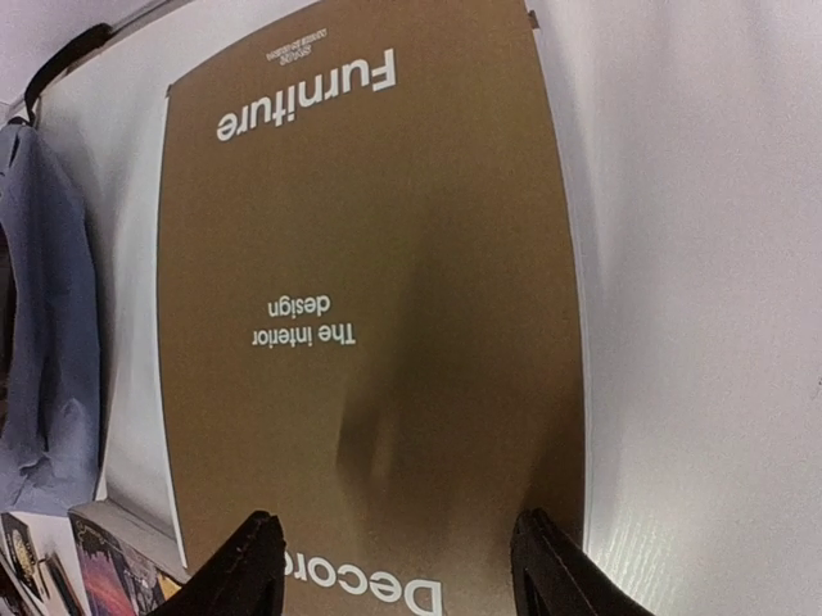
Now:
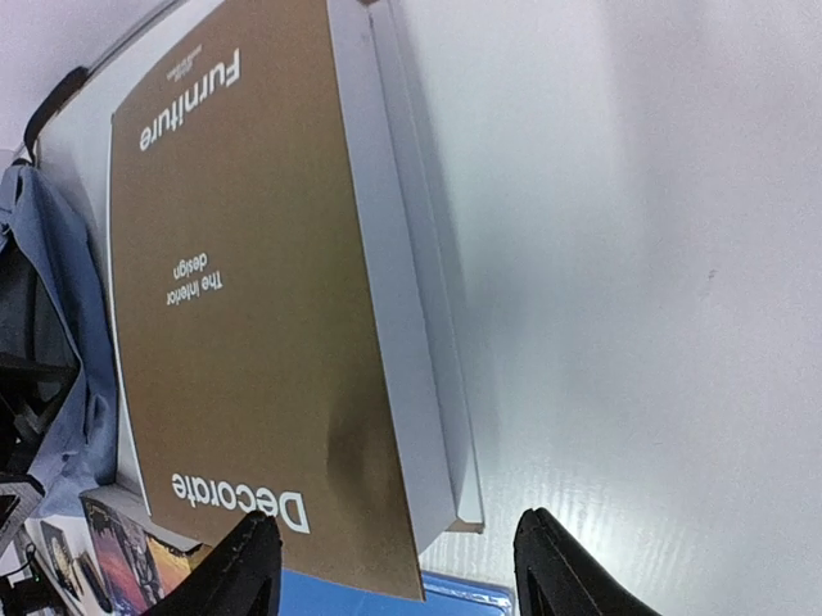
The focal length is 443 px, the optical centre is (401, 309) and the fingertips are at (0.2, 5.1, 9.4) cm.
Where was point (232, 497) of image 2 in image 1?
[329, 575]
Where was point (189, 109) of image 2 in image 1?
[306, 105]
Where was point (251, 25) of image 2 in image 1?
[412, 25]
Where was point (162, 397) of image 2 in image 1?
[229, 449]
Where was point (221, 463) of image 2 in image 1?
[317, 537]
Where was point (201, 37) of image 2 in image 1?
[324, 20]
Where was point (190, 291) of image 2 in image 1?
[296, 338]
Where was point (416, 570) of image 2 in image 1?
out of view
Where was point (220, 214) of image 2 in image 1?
[356, 252]
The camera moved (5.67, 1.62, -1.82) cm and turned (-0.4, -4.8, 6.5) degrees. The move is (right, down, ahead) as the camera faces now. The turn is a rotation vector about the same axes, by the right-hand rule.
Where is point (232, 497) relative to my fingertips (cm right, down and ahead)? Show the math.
Same point in image 1: (329, 575)
Lens distortion: too large to triangulate
Depth: about 13.8 cm
Right of the camera: about -5.9 cm
Down from the camera: about 6.6 cm
From the fingertips = (right, down, depth) - fingertips = (-5.9, 6.6, 13.8) - (0.2, 5.1, 9.4) = (-6.1, 1.5, 4.4) cm
Between the fingers? no
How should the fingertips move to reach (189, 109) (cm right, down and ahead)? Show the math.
Same point in image 1: (306, 105)
Lens distortion: too large to triangulate
Depth: about 14.8 cm
Right of the camera: about -8.3 cm
Down from the camera: about -7.8 cm
From the fingertips = (right, down, depth) - fingertips = (-8.3, -7.8, 14.8) - (0.2, 5.1, 9.4) = (-8.5, -12.9, 5.4) cm
Between the fingers? no
